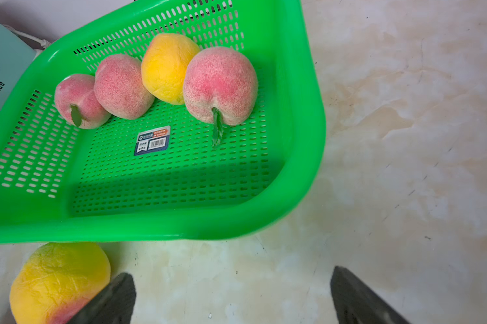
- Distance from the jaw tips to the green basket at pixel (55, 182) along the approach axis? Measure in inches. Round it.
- The green basket at pixel (55, 182): 8in.
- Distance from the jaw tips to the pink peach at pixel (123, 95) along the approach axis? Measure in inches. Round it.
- The pink peach at pixel (123, 95): 9in.
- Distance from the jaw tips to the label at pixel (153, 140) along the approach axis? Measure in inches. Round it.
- The label at pixel (153, 140): 8in.
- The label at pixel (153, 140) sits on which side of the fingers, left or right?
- I'd say left.
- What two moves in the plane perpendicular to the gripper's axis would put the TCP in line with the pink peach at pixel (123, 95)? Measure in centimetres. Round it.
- You'd move 14cm to the left and 3cm up.
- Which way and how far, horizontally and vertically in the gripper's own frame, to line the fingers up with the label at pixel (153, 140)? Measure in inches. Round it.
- Move 4in to the left and 1in down.
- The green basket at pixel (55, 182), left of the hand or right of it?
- For the green basket at pixel (55, 182), it's left.
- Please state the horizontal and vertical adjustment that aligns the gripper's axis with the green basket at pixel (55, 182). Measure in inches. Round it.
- You'd move 10in to the left and 3in down.
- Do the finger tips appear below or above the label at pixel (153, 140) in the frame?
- The finger tips appear below the label at pixel (153, 140) in the frame.
